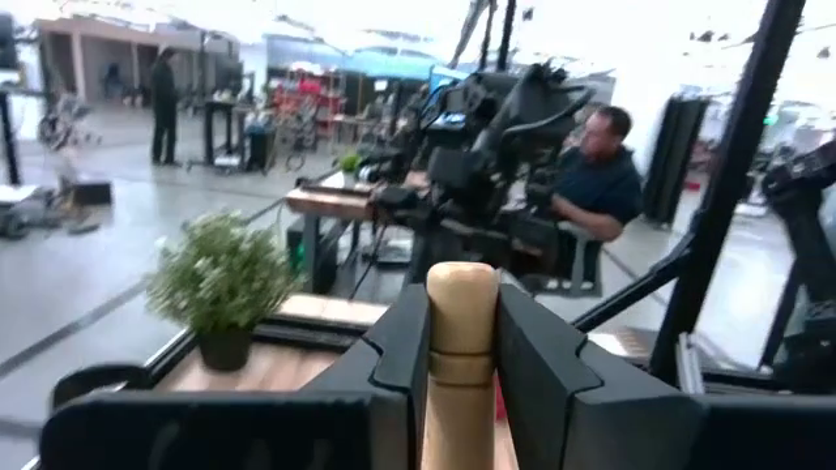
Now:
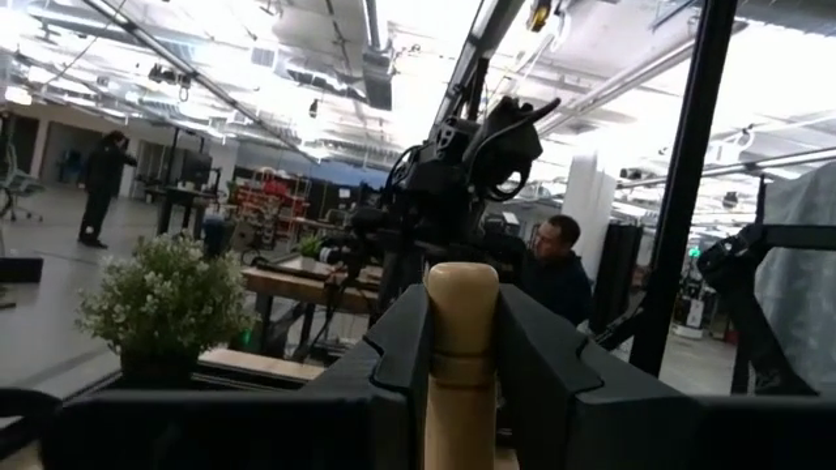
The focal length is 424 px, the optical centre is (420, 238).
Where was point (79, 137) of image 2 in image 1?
[113, 50]
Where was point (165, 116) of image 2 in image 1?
[187, 20]
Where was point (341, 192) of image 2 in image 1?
[377, 85]
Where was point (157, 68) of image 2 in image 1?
out of view
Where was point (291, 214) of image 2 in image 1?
[329, 113]
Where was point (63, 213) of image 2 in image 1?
[116, 132]
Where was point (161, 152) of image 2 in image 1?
[192, 58]
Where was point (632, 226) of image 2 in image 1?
[696, 101]
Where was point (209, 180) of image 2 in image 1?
[244, 88]
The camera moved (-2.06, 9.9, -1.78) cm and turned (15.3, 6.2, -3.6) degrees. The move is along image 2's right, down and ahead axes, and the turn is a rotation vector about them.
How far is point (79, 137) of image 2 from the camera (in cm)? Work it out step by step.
Same point in image 1: (113, 50)
Lens distortion: small
With the camera's turn undone = (113, 50) rotated by (-15.3, -6.2, 3.6) degrees = (78, 144)
Shift in y = 144 − 137 = 7 px, too small to triangulate
Estimated depth ≈ 511.5 cm
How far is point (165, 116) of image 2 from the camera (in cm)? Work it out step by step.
Same point in image 1: (187, 20)
Lens distortion: small
With the camera's turn undone = (187, 20) rotated by (-15.3, -6.2, 3.6) degrees = (161, 125)
Shift in y = 125 − 116 = 9 px, too small to triangulate
Estimated depth ≈ 531.8 cm
